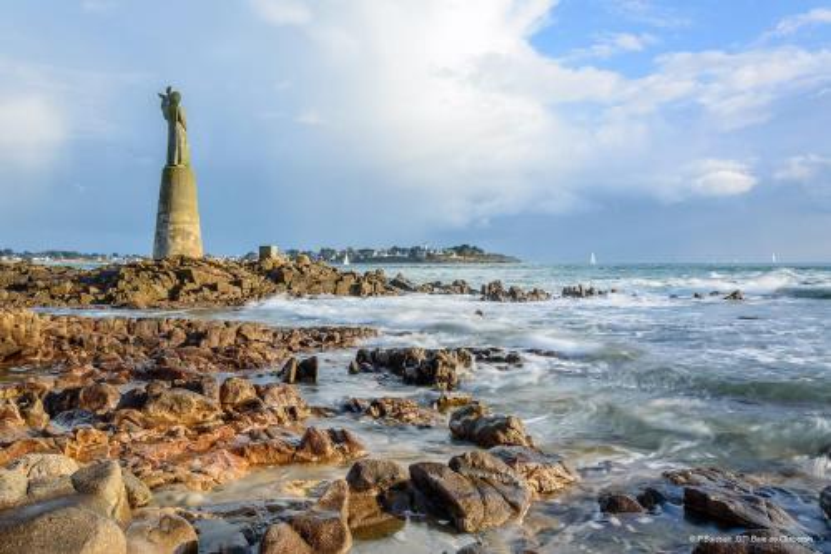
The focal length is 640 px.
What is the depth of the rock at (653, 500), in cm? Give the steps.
Edge pixels: (640, 505), (661, 491)
Physical size ≈ 19.1 cm
Size in the image = √((661 - 640)² + (505 - 491)²) = 25 px
Distance = focal length × physical size / size in the image = 640 × 19.1 / 25 = 489.0 cm
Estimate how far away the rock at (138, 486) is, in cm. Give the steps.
Edge pixels: (124, 468), (134, 508)
Physical size ≈ 28.7 cm
Size in the image = √((134 - 124)² + (508 - 468)²) = 41 px
Distance = focal length × physical size / size in the image = 640 × 28.7 / 41 = 448.0 cm
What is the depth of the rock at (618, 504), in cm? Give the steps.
Edge pixels: (598, 503), (640, 503)
Physical size ≈ 31.6 cm
Size in the image = 640 - 598 = 42 px
Distance = focal length × physical size / size in the image = 640 × 31.6 / 42 = 481.5 cm
